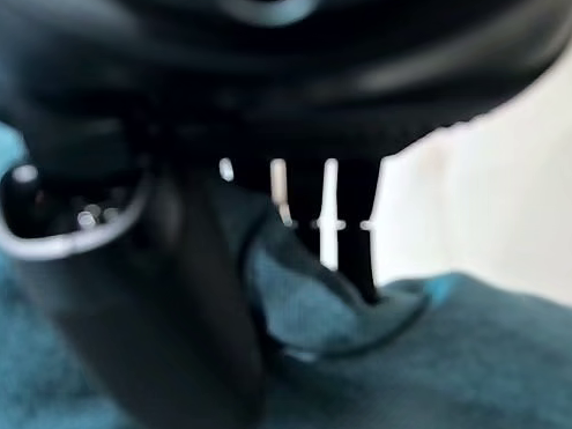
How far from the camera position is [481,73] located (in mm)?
58

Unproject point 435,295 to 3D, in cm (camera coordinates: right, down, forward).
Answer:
(4.5, 2.5, 10.3)

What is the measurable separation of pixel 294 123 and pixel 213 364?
54 mm

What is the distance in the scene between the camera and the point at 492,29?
5.2 centimetres

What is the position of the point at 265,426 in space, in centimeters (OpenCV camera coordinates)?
(-0.6, 5.9, 9.4)

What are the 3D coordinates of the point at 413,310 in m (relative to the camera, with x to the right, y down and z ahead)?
(0.037, 0.028, 0.097)

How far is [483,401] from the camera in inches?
3.73

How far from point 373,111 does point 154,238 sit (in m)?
0.044

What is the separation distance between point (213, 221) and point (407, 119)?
0.044 m

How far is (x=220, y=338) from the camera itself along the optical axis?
7.6 centimetres

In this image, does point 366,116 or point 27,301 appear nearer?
point 366,116

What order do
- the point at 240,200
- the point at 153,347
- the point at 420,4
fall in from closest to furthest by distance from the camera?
1. the point at 420,4
2. the point at 153,347
3. the point at 240,200

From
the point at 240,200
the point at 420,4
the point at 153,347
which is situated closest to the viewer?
the point at 420,4

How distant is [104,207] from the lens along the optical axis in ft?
0.216

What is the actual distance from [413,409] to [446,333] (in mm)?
23

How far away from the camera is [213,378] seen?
3.00 inches

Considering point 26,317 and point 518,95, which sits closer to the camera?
point 518,95

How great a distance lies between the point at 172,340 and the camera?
6.9 centimetres

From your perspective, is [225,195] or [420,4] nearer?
[420,4]

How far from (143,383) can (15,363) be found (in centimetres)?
4.8

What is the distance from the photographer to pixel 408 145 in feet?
0.244

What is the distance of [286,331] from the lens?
3.60 inches
